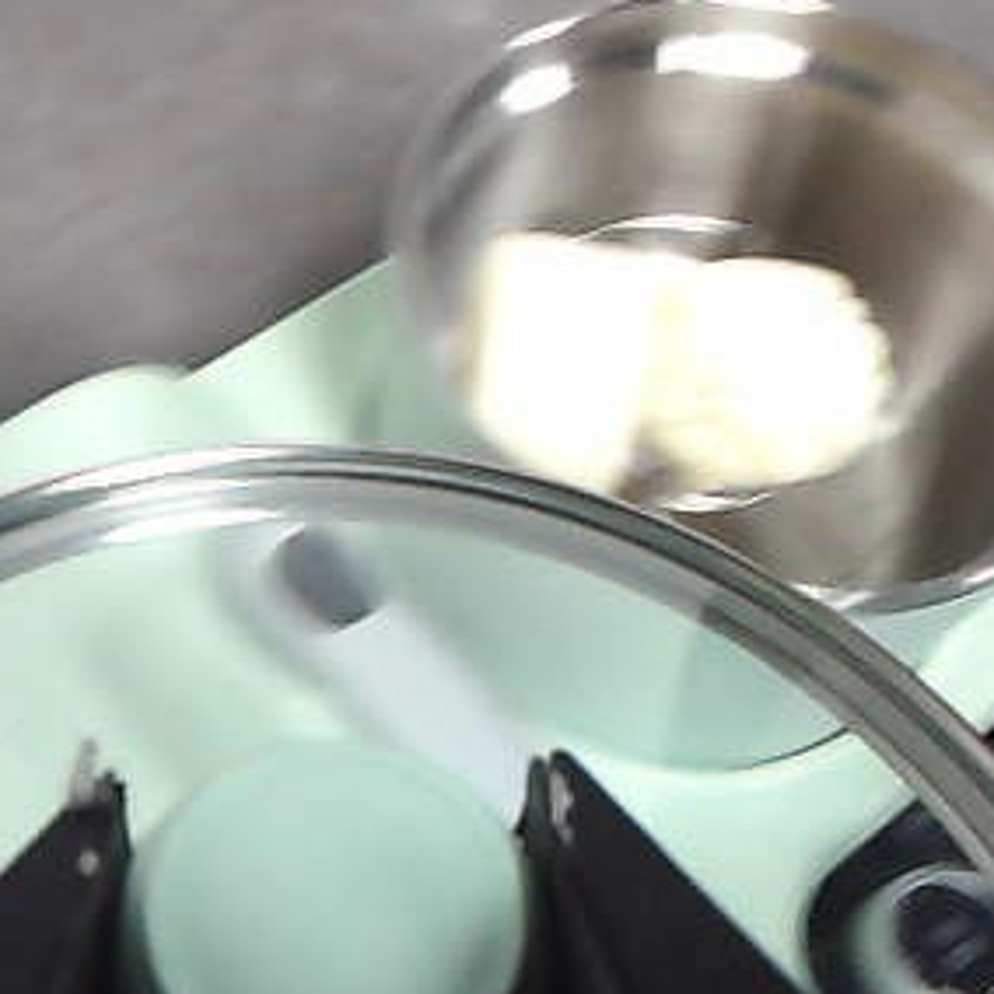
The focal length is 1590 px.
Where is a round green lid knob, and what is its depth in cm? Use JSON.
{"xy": [323, 943], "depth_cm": 9.8}
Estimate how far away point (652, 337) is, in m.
0.376
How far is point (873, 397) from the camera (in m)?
0.390
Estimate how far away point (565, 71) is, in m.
0.366
